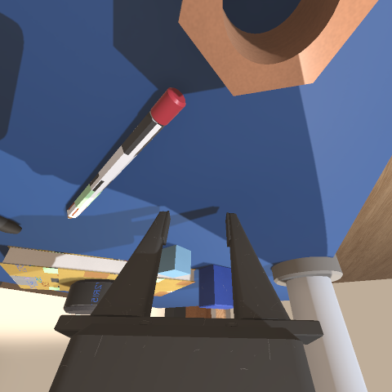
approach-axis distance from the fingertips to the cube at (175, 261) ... 0.6 cm
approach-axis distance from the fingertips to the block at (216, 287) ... 1.1 cm
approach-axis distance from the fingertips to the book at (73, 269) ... 0.8 cm
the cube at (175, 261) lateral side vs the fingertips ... Left
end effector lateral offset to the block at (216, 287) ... Right: 1.7 cm
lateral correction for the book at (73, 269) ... Left: 14.1 cm
